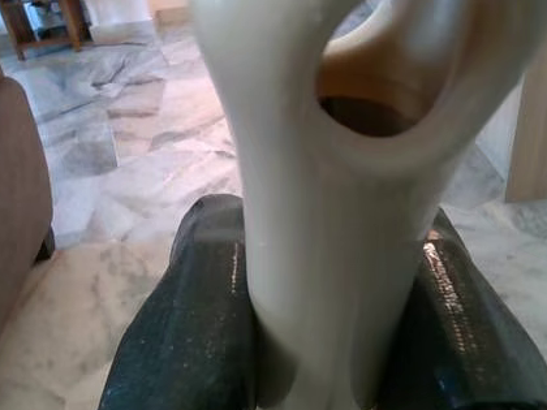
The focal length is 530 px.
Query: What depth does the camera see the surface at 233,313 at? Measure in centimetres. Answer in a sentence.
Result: The distance from the camera to the surface at 233,313 is 6.5 centimetres.
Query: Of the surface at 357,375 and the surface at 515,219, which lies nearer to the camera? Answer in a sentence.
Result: Comparing the surface at 357,375 with the surface at 515,219, the nearer to the camera is the surface at 357,375.
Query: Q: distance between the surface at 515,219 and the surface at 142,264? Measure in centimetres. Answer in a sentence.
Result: Taking depth into account, the surface at 515,219 and the surface at 142,264 are 87.1 centimetres apart.
